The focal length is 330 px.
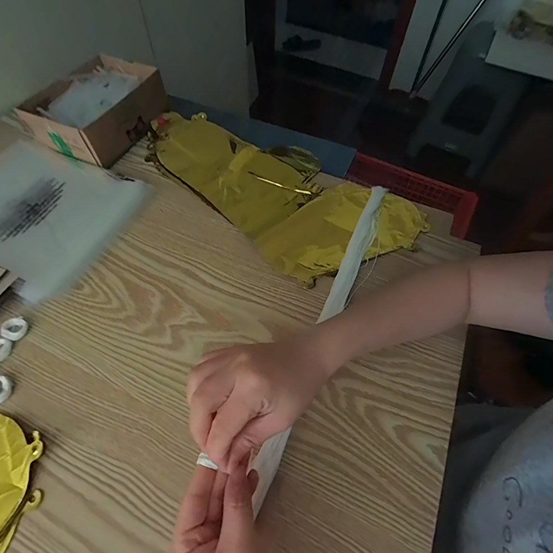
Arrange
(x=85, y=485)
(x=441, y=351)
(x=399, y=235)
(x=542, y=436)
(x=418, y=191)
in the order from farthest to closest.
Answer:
(x=418, y=191) > (x=399, y=235) > (x=441, y=351) > (x=85, y=485) > (x=542, y=436)

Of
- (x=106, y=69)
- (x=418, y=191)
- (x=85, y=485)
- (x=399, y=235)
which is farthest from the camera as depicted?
(x=418, y=191)

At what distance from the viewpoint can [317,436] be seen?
322 millimetres

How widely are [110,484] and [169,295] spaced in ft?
0.637

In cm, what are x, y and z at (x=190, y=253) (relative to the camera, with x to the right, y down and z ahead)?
(-11.4, -3.0, 43.4)

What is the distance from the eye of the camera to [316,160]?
56.3cm

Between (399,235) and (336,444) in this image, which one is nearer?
(336,444)

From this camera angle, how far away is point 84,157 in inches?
19.45

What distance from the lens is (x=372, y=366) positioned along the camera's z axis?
0.360 meters

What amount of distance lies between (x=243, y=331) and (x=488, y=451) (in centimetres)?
27.5

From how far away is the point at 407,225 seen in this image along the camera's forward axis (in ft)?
1.526

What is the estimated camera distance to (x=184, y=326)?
378mm

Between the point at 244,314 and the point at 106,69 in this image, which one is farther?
the point at 106,69

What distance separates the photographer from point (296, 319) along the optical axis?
0.387m

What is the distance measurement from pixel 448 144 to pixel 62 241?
2.128 metres

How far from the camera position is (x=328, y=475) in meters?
0.305

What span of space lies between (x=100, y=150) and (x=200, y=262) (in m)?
0.240

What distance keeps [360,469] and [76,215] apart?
0.471 meters

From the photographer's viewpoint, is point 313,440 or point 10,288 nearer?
point 313,440

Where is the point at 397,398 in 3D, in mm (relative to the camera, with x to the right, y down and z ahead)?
(126, 127, 343)

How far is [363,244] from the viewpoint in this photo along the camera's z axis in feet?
1.434

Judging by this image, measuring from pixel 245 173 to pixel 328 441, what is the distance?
38.1cm

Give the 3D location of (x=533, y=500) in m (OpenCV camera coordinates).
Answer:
(0.179, 0.156, 0.230)
